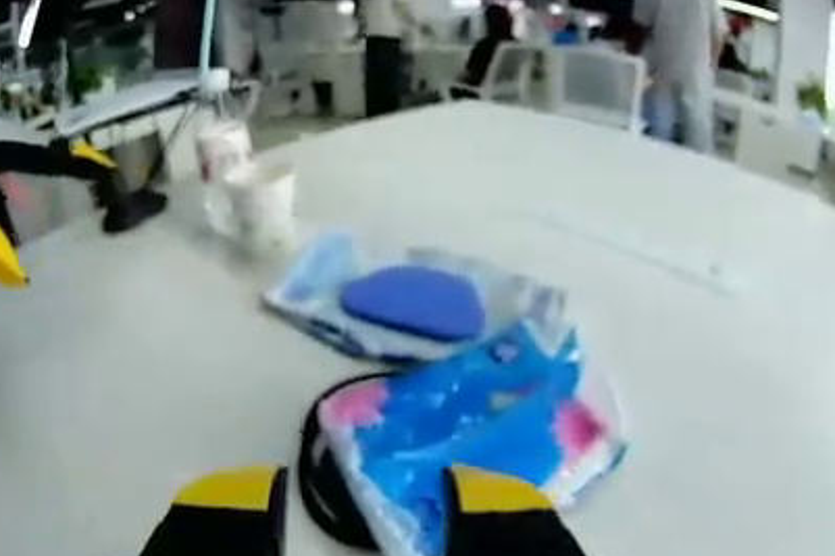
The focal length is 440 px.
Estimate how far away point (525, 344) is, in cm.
23.6
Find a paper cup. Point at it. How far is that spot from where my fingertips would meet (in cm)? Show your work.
Where the fingertips would meet: at (393, 454), depth ~ 12.8 cm
Paper cup: at (259, 188), depth ~ 36.2 cm
Forward = object depth - fingertip depth = 36.2 - 12.8 = 23.4 cm
Right of the fingertips ~ -9.3 cm
Down from the fingertips ~ -12.8 cm
Straight-line distance = sqrt(forward**2 + right**2 + down**2) = sqrt(23.4**2 + (-9.3)**2 + (-12.8)**2) = 28.2 cm
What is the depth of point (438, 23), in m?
4.268
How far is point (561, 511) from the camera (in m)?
0.179
